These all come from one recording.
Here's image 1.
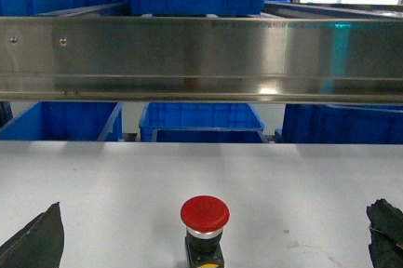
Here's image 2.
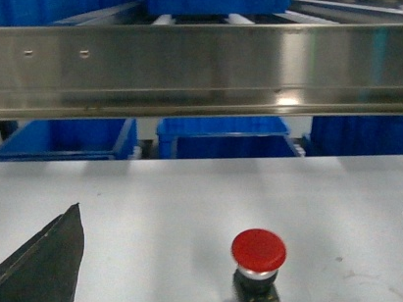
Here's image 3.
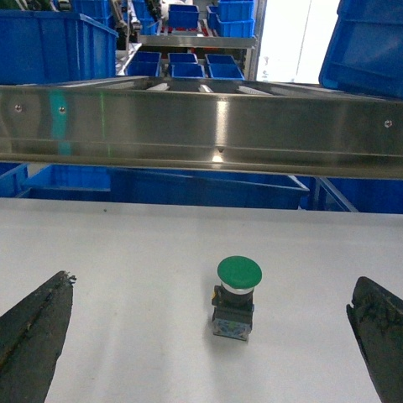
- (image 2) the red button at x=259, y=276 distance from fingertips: 18.3 cm
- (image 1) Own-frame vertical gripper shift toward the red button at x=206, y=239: Down
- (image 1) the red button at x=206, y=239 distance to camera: 29.1 cm
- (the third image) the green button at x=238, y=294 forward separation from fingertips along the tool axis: 14.3 cm
